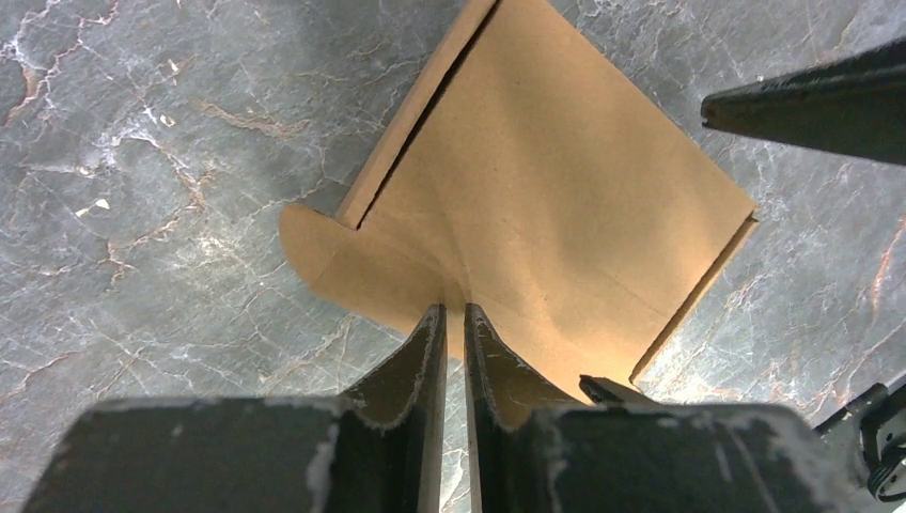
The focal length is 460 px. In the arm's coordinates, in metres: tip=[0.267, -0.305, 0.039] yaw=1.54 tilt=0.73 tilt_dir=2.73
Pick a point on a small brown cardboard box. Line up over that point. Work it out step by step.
Small brown cardboard box: pixel (539, 205)
Where the gripper would land: (430, 290)
Offset right in the picture ≈ 0.027 m
Offset up in the picture ≈ 0.035 m
Picture right, in the arm's axes = (cos(yaw), sin(yaw)) = (cos(1.54), sin(1.54)) = (0.031, 1.000)
Picture up, in the arm's axes = (-sin(yaw), cos(yaw)) = (-1.000, 0.031)
Move = offset right × picture right + offset up × picture up = 0.027 × (0.031, 1.000) + 0.035 × (-1.000, 0.031) = (-0.034, 0.028) m
Target = tip + move = (0.267, -0.305) + (-0.034, 0.028) = (0.233, -0.277) m
Length of the move = √((-0.034)² + 0.028²) = 0.044 m
Lined up to begin with (within 0.02 m)? 0.044 ≥ 0.02, so no
